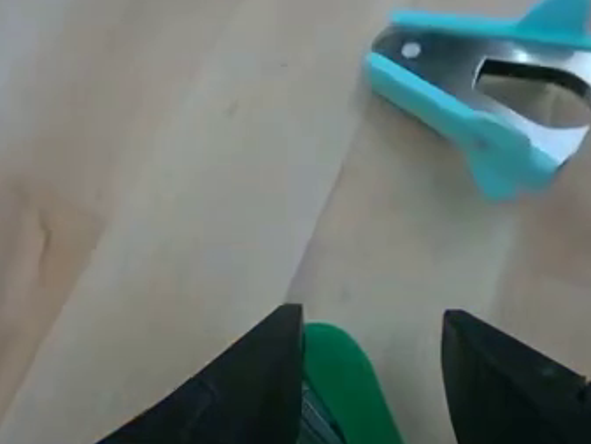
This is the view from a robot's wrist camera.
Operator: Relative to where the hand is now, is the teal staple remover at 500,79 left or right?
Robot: right
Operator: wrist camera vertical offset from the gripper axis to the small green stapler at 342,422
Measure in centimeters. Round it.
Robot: down: 3
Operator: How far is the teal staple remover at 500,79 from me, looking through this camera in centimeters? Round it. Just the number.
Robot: 17
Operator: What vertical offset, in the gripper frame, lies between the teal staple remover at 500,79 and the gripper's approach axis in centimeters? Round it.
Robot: up: 4
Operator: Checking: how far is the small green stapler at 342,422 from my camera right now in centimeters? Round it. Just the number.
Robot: 13
